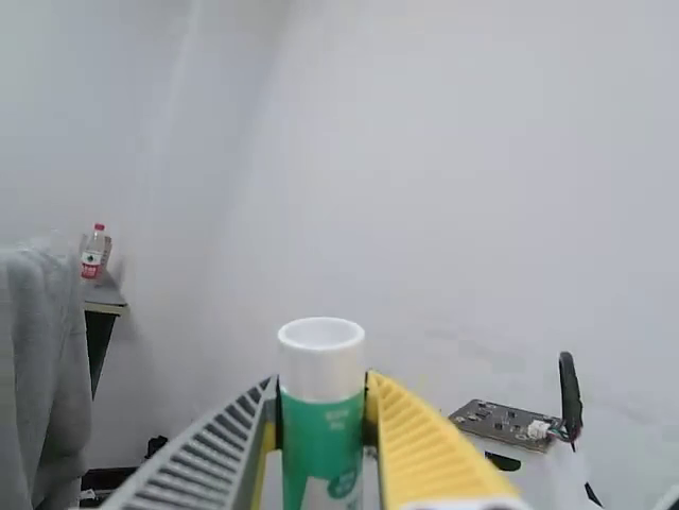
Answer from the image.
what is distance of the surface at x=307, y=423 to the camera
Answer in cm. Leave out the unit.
11.0
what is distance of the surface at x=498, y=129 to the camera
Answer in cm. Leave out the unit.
74.1
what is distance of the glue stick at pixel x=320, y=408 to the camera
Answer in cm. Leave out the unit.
10.9
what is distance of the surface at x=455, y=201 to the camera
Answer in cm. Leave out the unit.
78.2
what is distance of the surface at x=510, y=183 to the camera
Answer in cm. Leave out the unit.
71.8
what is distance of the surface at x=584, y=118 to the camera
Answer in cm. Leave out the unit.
64.8
